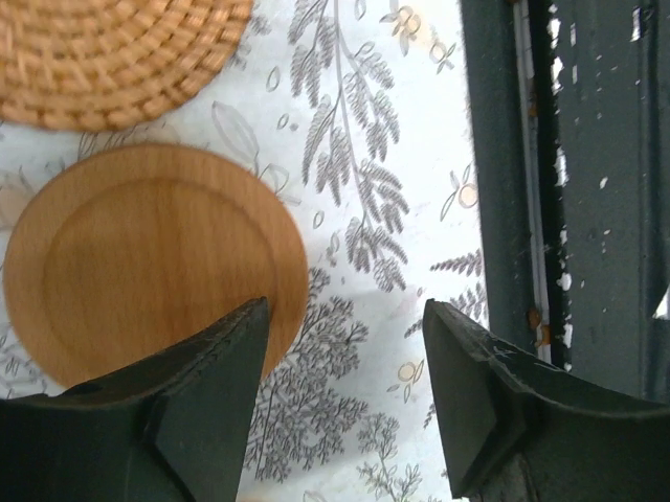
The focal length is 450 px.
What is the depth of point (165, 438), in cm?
6.7
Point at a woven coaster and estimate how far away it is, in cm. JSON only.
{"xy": [80, 65], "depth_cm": 12.5}
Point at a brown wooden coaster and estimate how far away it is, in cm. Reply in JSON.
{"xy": [156, 237], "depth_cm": 13.8}
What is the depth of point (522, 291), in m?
0.199
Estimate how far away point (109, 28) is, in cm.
12.4
